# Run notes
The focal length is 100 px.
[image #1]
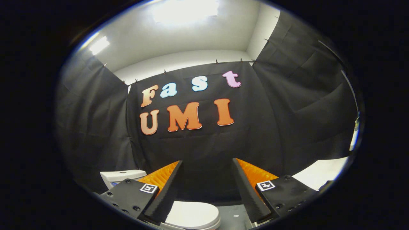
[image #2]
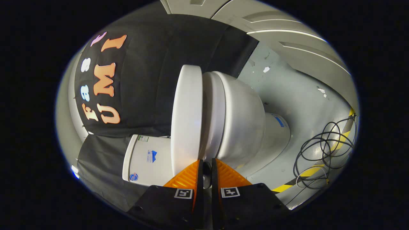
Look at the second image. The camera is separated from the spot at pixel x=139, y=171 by 0.382 meters.
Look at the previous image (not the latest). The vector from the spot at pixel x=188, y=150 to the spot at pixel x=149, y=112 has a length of 0.785 meters.
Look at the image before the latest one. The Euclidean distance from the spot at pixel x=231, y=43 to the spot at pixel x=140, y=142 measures 2.837 meters.
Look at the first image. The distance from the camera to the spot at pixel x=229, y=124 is 1.085 meters.
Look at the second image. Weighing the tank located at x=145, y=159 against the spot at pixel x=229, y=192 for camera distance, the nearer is the spot at pixel x=229, y=192.
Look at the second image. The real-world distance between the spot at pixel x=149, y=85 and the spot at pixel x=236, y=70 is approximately 0.812 meters.
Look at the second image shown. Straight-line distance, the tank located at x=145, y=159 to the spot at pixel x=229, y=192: 0.544 meters.
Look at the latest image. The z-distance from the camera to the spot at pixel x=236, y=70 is 0.824 meters.
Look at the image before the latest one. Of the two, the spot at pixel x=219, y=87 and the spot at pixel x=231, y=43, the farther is the spot at pixel x=231, y=43.
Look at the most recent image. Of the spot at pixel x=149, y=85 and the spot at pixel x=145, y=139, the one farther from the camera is the spot at pixel x=149, y=85.
